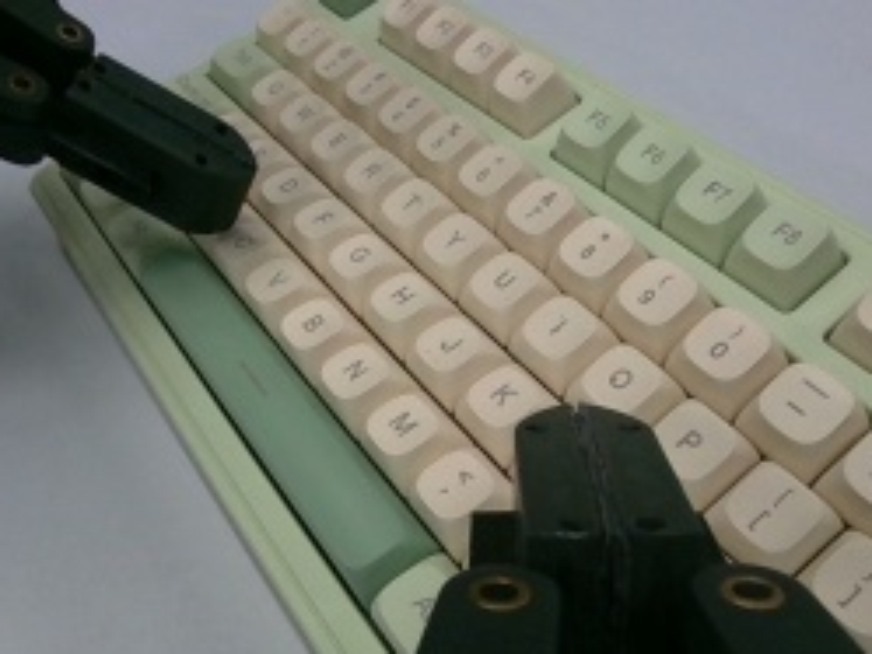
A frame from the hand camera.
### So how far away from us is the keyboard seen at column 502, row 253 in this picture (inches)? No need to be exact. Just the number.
7

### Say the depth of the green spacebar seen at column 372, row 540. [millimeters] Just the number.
144

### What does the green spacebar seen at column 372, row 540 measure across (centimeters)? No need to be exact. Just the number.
2

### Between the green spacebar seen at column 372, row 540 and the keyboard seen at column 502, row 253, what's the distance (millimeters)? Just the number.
74

